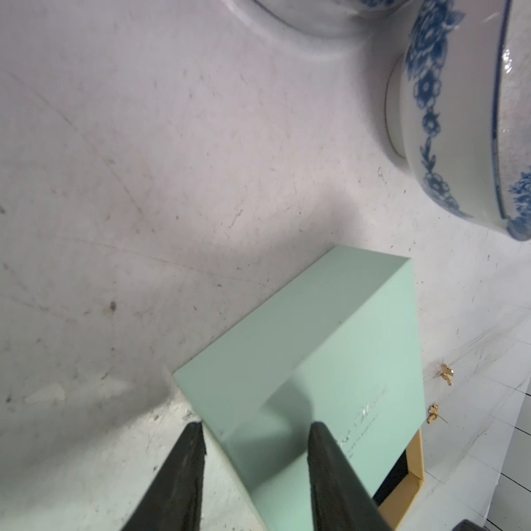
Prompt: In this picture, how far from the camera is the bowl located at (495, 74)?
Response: 8.3 centimetres

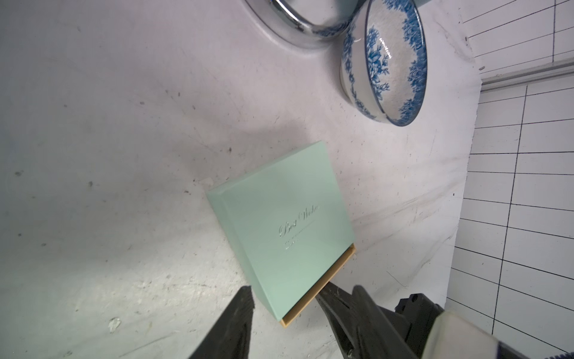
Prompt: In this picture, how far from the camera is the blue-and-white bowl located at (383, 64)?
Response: 23.2 centimetres

